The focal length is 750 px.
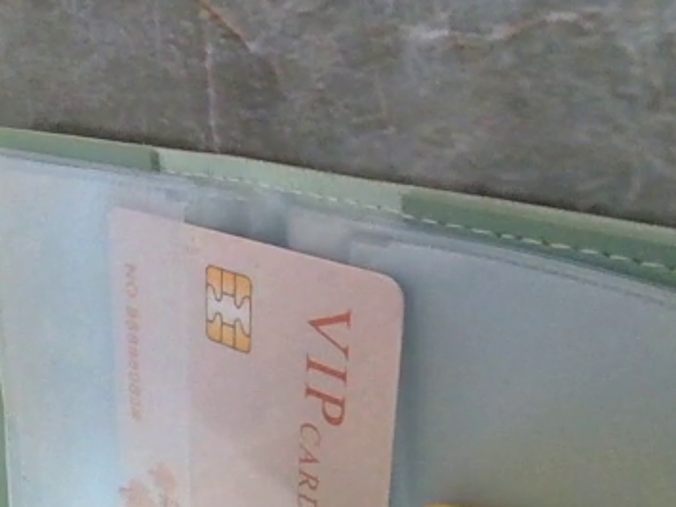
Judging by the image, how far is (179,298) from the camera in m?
0.11

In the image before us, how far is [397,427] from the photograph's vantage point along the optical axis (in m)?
0.09

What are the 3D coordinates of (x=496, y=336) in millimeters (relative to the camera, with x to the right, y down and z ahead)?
(17, 9, 84)

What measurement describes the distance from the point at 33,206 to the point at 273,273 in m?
0.06

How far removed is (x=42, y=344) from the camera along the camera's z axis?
142 mm

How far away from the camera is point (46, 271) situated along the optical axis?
13.6 centimetres

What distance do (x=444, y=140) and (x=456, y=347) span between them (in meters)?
0.02

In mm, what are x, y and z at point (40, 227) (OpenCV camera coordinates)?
(-55, -5, 134)

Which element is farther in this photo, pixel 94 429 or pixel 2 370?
pixel 2 370

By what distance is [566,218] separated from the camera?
0.08m

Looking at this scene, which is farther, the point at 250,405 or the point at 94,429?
the point at 94,429

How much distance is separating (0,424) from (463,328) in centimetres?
12.2

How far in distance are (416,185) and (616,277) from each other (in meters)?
0.03

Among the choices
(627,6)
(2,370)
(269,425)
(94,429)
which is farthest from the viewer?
(2,370)

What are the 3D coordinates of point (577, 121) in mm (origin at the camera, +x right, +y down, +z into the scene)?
(25, -14, 80)

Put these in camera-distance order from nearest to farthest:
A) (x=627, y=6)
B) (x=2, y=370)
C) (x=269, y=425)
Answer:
(x=627, y=6) < (x=269, y=425) < (x=2, y=370)

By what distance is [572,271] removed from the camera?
0.261ft

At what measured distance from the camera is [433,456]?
9.1cm

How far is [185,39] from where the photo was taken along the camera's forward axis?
4.35 inches

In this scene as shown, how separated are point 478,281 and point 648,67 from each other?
27 millimetres

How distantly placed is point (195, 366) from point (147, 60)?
0.05m

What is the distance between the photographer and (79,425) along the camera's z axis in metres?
0.14

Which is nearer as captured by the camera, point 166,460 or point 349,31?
point 349,31
